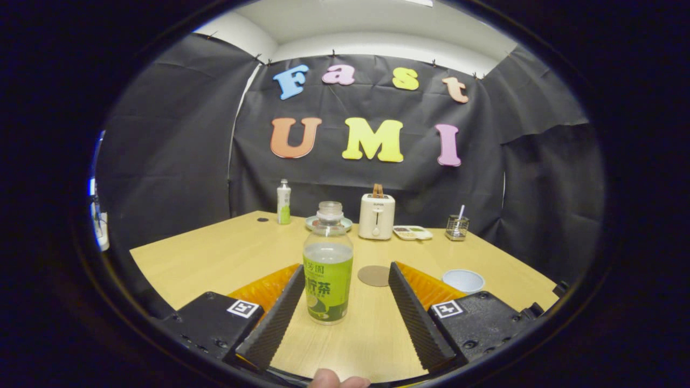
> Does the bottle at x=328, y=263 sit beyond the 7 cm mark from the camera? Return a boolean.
true
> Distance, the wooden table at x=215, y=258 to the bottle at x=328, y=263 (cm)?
34.6 cm
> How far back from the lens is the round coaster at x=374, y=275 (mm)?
348 mm
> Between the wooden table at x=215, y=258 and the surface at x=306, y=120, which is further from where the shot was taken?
the surface at x=306, y=120
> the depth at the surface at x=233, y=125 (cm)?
79.0 cm
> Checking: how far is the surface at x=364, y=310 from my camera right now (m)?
0.223 m
